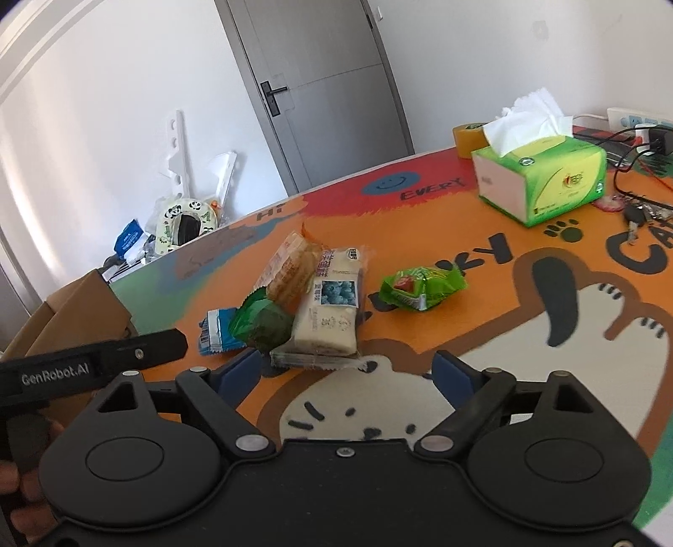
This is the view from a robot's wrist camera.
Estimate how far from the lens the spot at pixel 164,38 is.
1.272 meters
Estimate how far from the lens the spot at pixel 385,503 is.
0.042 meters
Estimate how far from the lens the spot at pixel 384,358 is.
0.199 meters
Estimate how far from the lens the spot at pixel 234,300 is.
0.326 meters
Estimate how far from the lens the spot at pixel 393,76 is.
1.659 meters
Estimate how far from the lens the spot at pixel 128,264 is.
1.787 meters
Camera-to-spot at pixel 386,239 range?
0.330 meters
